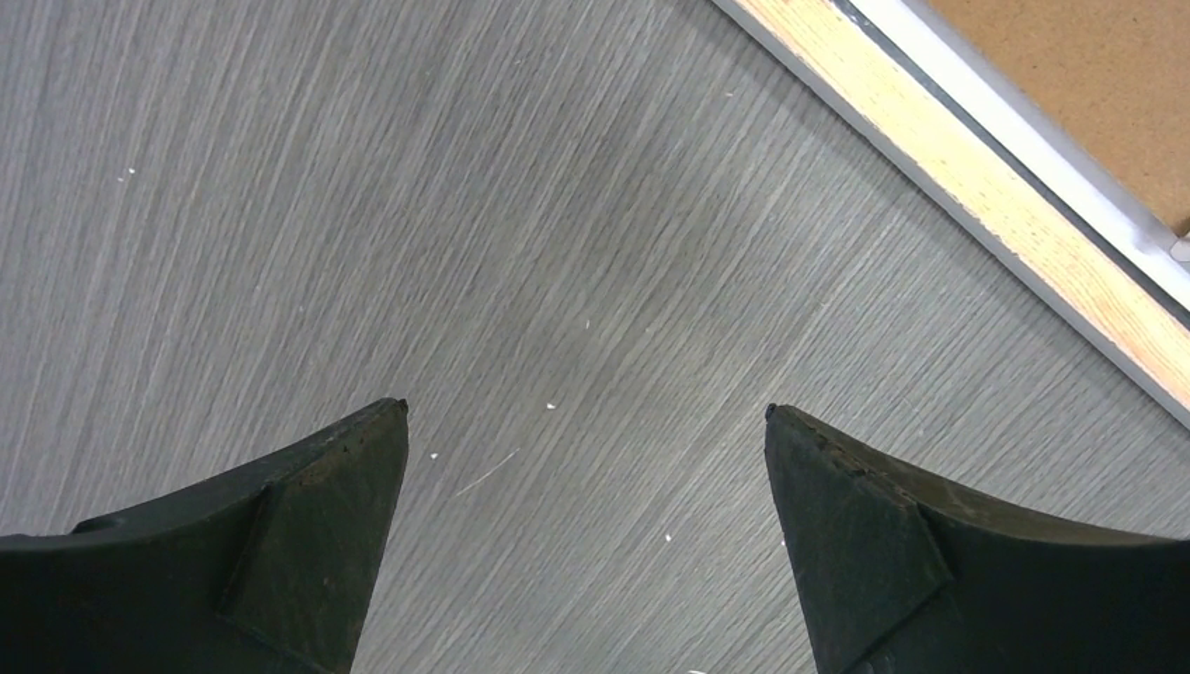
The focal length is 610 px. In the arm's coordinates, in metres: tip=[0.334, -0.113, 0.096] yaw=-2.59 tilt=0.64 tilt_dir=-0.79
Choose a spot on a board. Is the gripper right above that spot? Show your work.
Board: pixel (1109, 70)
Spot straight below the gripper: (622, 336)
Error right in the picture ~ 0.136 m
Error up in the picture ~ 0.086 m
Picture right, in the arm's axes = (cos(yaw), sin(yaw)) = (cos(-2.59), sin(-2.59)) = (-0.852, -0.524)
Picture up, in the arm's axes = (-sin(yaw), cos(yaw)) = (0.524, -0.852)
Move = error right * picture right + error up * picture up = 0.136 * (-0.852, -0.524) + 0.086 * (0.524, -0.852) = (-0.071, -0.145) m
New position = tip + move = (0.334, -0.113) + (-0.071, -0.145) = (0.263, -0.258) m
Distance to move = sqrt((-0.071)**2 + (-0.145)**2) = 0.161 m
Lined up (within 0.02 m)? 0.161 >= 0.02, so no
